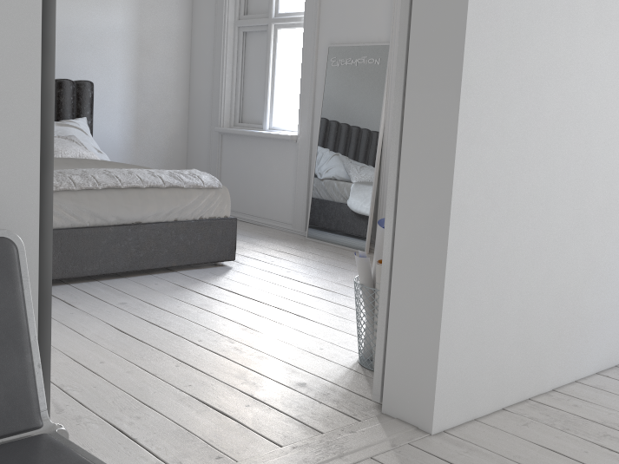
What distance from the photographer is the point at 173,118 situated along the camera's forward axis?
7.46m

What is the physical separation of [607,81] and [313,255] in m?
2.89

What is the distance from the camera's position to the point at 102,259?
4.36 metres

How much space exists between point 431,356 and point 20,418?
1485 mm

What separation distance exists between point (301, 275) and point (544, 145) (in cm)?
236

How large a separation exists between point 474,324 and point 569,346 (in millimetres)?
690

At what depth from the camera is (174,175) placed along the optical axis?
4.72m

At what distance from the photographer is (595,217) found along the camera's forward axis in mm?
3087

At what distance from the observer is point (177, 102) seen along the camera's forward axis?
24.5 ft

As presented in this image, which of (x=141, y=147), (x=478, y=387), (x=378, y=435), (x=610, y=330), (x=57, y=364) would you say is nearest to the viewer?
(x=378, y=435)

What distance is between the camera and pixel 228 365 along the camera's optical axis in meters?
3.12

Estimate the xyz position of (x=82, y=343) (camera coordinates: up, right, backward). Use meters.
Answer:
(-0.47, -0.97, -3.29)

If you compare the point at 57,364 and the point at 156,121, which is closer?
the point at 57,364

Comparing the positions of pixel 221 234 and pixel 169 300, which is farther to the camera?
pixel 221 234

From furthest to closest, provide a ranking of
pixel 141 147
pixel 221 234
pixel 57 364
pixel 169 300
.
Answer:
pixel 141 147
pixel 221 234
pixel 169 300
pixel 57 364

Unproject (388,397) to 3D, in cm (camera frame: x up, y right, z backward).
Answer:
(-58, 28, -270)

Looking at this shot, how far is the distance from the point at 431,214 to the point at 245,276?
2396 millimetres

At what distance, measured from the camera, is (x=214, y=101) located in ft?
23.6

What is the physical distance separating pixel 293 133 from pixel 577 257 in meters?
3.80

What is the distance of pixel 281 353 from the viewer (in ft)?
10.9

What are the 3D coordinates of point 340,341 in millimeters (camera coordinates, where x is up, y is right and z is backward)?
(-499, 143, -3530)

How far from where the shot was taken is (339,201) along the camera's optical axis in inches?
233
